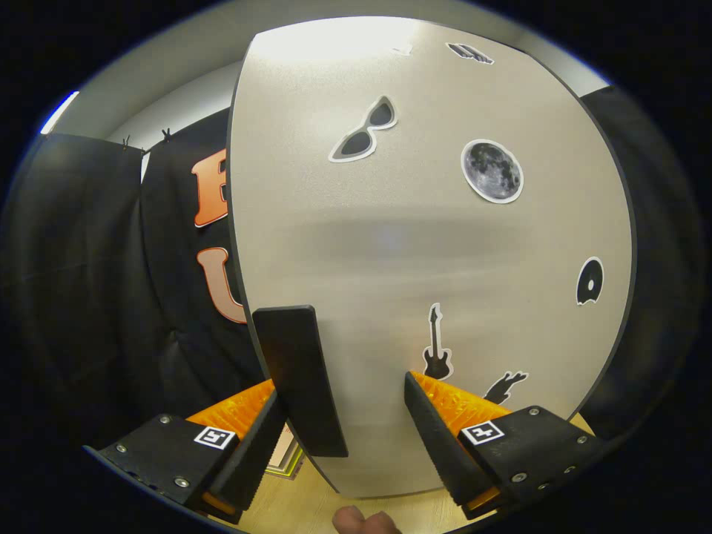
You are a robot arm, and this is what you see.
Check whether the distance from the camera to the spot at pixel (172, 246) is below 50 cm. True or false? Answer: false
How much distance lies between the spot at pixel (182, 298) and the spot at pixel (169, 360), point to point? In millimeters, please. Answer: 321 mm
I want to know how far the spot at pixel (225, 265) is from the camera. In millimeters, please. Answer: 769 mm
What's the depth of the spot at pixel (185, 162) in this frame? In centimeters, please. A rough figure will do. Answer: 75 cm
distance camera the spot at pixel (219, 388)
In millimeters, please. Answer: 834 mm
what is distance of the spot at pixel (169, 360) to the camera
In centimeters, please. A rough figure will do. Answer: 71 cm
